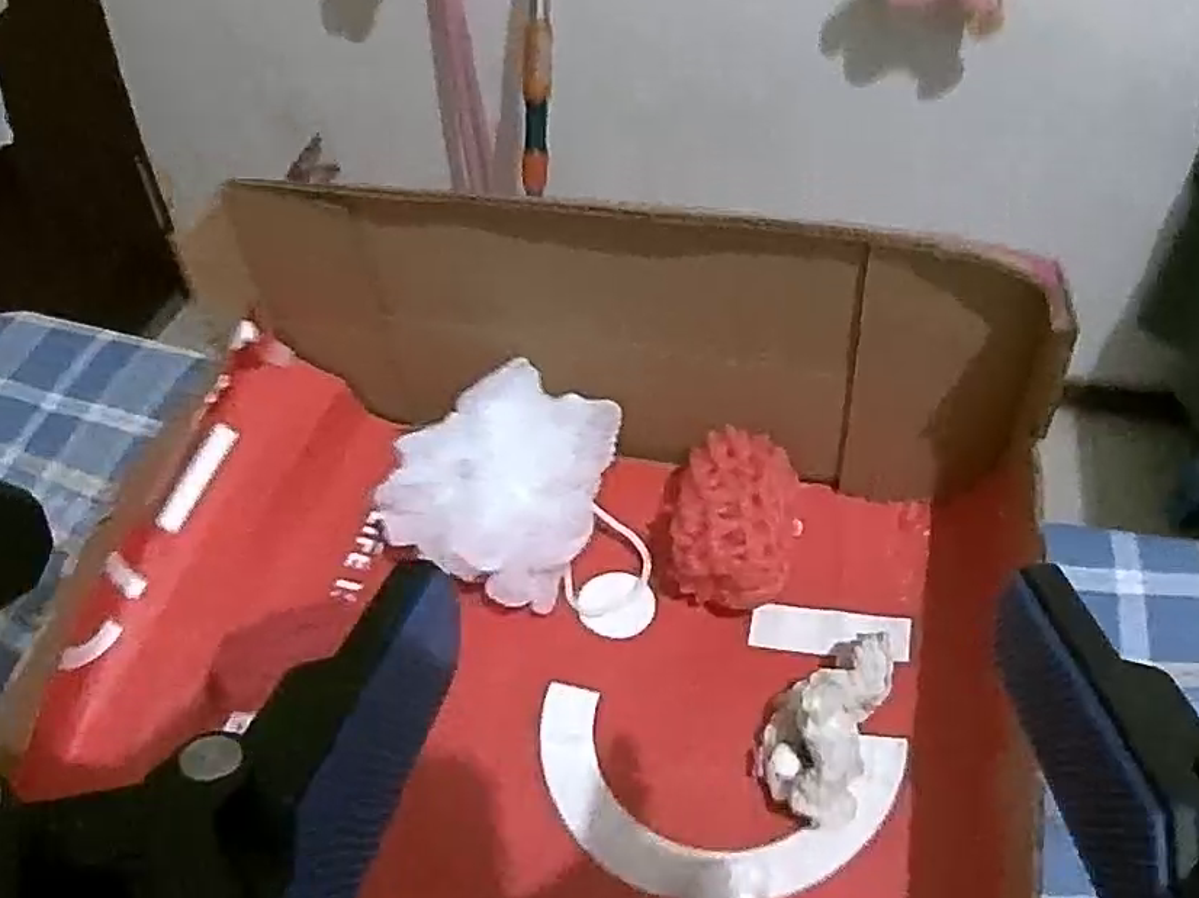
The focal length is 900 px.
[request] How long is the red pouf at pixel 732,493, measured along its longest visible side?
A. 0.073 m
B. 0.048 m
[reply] A
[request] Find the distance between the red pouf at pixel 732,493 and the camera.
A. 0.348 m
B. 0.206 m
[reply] A
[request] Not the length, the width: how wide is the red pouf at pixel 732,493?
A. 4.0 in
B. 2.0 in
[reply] B
